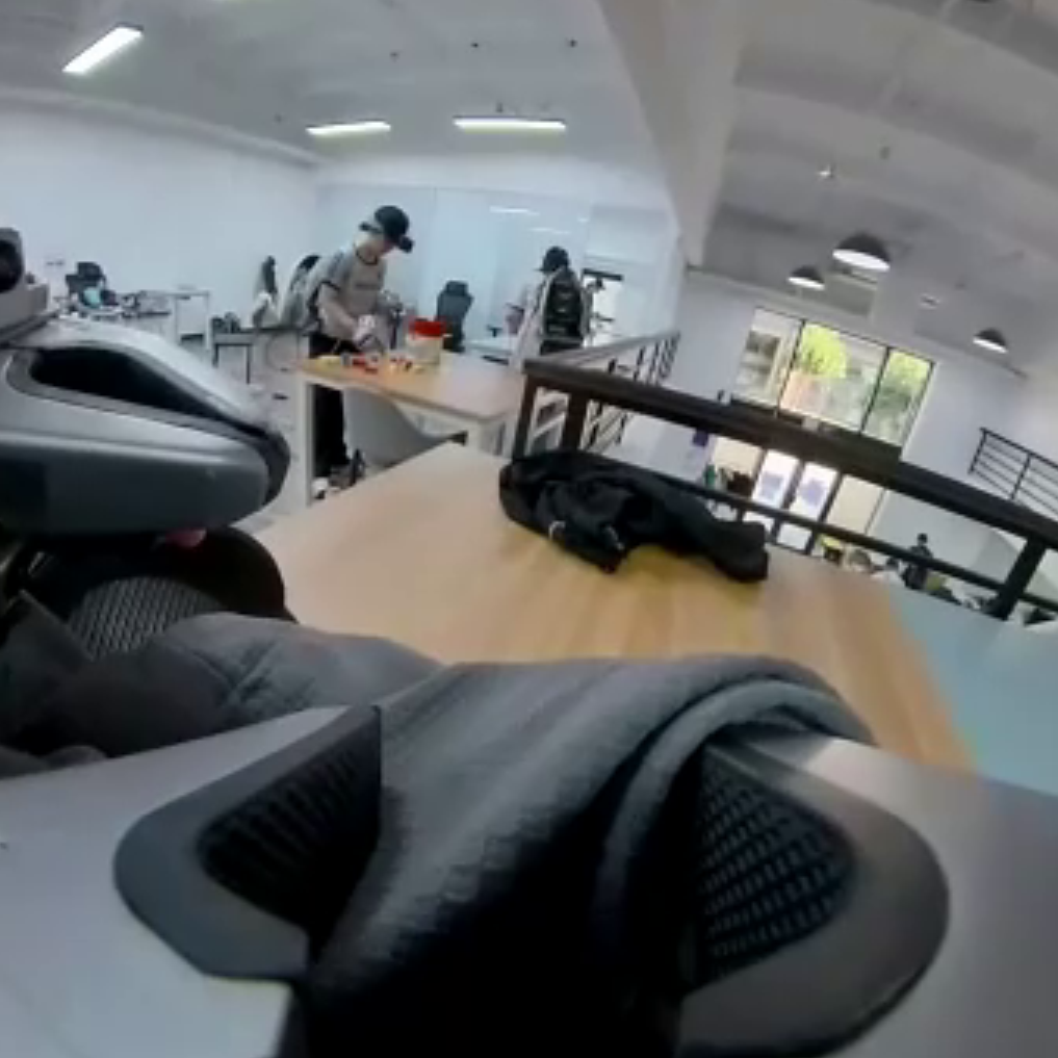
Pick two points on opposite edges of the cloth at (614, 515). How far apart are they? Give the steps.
True span ≈ 57.4 cm
Opposite edges: (500, 477), (766, 566)
Span in the image = √((766 - 500)² + (566 - 477)²) = 280 px
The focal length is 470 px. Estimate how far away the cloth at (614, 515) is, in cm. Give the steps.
Depth = focal length · true span / span in the image = 470 · 57.4 / 280 = 96.3 cm
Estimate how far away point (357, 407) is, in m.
1.699
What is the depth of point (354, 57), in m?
3.909
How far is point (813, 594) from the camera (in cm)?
91.1
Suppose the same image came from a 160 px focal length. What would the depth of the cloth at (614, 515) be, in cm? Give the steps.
Depth = focal length · true span / span in the image = 160 · 57.4 / 280 = 32.8 cm
